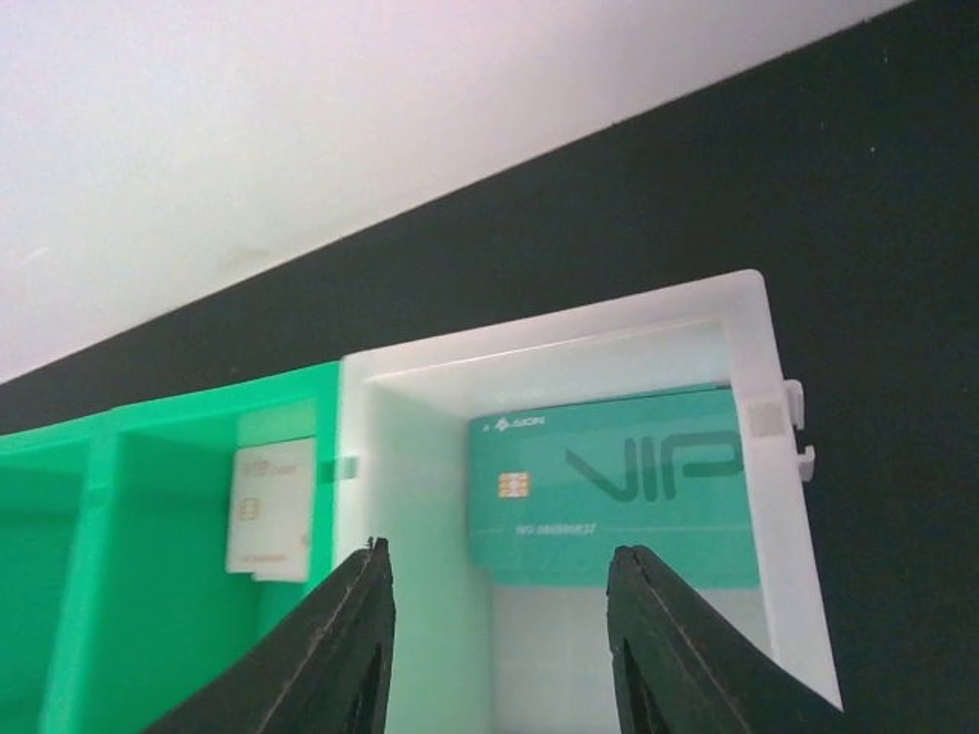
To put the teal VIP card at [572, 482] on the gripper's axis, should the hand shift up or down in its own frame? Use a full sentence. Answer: To aim directly at the teal VIP card at [572, 482], the end effector must shift, in its own frame, down.
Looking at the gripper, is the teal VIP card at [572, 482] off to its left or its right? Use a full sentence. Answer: In this image, the teal VIP card at [572, 482] sits on the gripper's right.
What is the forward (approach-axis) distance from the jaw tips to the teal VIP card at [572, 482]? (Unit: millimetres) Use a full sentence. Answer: In the gripper's forward direction, the gap from the tips to the teal VIP card at [572, 482] measures 93 mm.
